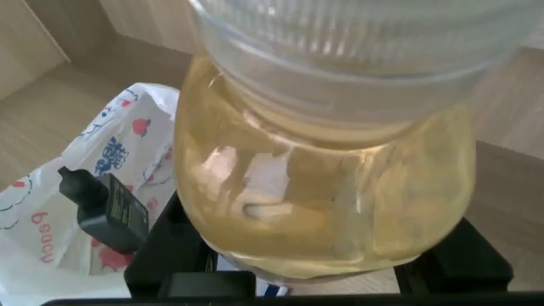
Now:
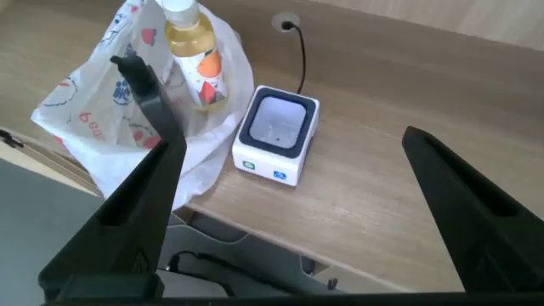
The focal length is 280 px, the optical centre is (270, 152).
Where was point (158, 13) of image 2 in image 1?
[154, 106]
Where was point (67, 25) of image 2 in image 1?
[83, 100]
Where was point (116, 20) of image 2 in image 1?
[103, 113]
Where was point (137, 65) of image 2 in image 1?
[86, 180]
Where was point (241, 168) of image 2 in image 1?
out of view
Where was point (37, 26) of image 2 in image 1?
[58, 100]
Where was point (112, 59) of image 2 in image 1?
[63, 170]
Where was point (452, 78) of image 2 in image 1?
[503, 220]
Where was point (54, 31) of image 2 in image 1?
[70, 105]
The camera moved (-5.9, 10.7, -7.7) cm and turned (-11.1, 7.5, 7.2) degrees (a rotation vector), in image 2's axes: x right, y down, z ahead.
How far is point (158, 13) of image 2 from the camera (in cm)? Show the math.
In image 1: (154, 106)
Lens distortion: small
Corrected for the turn = (154, 106) rotated by (11.1, -7.5, -7.2) degrees = (92, 62)
Disparity in x = 92 − 158 = -66 px
Pixels from centre = 92 − 270 = -178 px
Depth = (focal length × move right − pixels from centre × move ahead) ÷ disparity = (280 × (-5.9) − (-178) × (-7.7)) ÷ (-66) = (-1652 − 1370.6) ÷ (-66) = -3022.6 ÷ (-66) = 45.8 cm
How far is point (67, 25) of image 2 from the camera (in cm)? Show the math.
In image 1: (83, 100)
Lens distortion: small
Corrected for the turn = (83, 100) rotated by (11.1, -7.5, -7.2) degrees = (3, 63)
Disparity in x = 3 − 67 = -64 px
Pixels from centre = 3 − 270 = -267 px
Depth = (focal length × move right − pixels from centre × move ahead) ÷ disparity = (280 × (-5.9) − (-267) × (-7.7)) ÷ (-64) = (-1652 − 2055.9) ÷ (-64) = -3707.9 ÷ (-64) = 57.9 cm
